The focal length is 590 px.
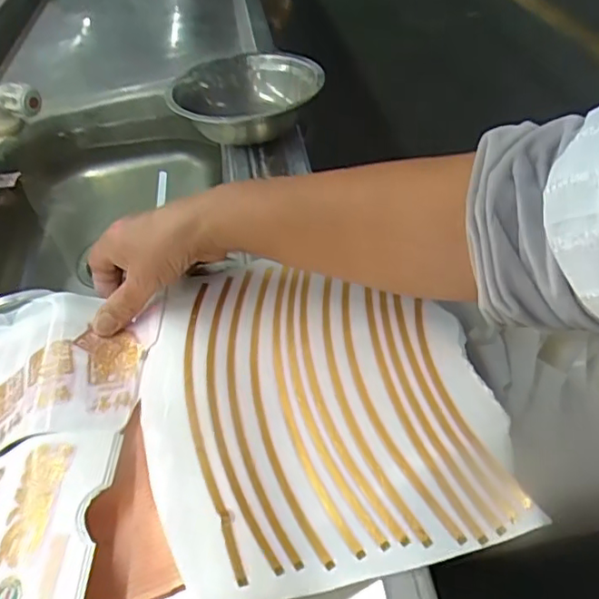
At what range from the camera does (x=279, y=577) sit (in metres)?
0.285

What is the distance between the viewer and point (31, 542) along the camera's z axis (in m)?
0.305

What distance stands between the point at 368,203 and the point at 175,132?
0.485 meters

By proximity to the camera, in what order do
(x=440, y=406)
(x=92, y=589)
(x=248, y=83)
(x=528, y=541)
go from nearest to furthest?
(x=92, y=589) → (x=440, y=406) → (x=248, y=83) → (x=528, y=541)

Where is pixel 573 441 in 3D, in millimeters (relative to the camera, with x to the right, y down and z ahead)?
(382, 198, 822)

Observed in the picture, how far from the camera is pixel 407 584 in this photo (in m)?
0.286

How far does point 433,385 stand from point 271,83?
444mm

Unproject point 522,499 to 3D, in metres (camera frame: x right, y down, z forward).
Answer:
(0.113, 0.101, 0.299)

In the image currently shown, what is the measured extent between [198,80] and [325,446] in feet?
1.614

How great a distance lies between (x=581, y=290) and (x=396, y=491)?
0.460ft

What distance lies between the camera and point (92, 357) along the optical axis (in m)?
0.415

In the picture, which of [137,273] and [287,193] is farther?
[137,273]

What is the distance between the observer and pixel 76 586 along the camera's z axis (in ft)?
0.939

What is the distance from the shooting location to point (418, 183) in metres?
0.346

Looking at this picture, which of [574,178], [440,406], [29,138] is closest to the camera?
[574,178]

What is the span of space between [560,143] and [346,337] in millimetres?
180

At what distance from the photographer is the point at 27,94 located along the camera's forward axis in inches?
28.42

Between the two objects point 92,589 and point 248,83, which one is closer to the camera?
point 92,589

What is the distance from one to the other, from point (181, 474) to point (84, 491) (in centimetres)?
5.4

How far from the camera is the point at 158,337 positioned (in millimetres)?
415

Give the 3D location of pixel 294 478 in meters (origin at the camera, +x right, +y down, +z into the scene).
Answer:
(-0.003, 0.101, 0.332)

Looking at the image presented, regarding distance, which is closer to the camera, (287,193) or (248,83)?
(287,193)

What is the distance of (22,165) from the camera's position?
857mm
